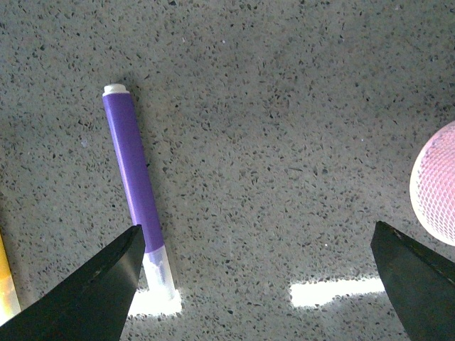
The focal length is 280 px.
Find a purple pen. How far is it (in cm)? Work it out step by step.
Pixel: (134, 180)
Endpoints: (113, 84), (165, 297)
Apparent size = sqrt((165 - 113)^2 + (297 - 84)^2) = 219 px
Physical size ≈ 13.1 cm
Depth = focal length * physical size / apparent size = 280 * 13.1 / 219 = 16.7 cm
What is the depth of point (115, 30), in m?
0.163
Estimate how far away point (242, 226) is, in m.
0.174
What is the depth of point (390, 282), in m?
0.089
